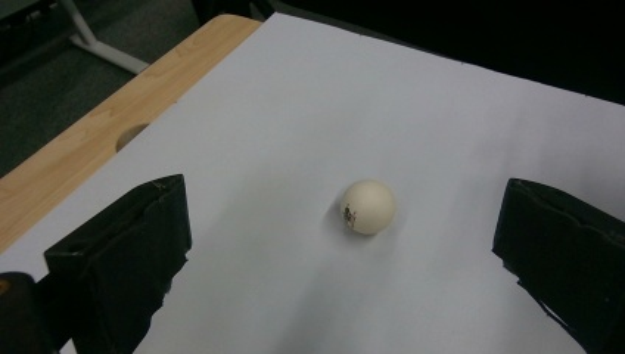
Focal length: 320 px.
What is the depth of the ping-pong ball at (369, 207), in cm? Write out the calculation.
Real span ≈ 3.9 cm
Edges: (341, 207), (395, 207)
Apparent span = 395 - 341 = 54 px
Depth = focal length * real span / apparent span = 320 * 3.9 / 54 = 23.1 cm
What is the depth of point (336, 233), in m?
0.247
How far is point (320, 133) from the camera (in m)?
0.307
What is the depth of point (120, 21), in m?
1.601
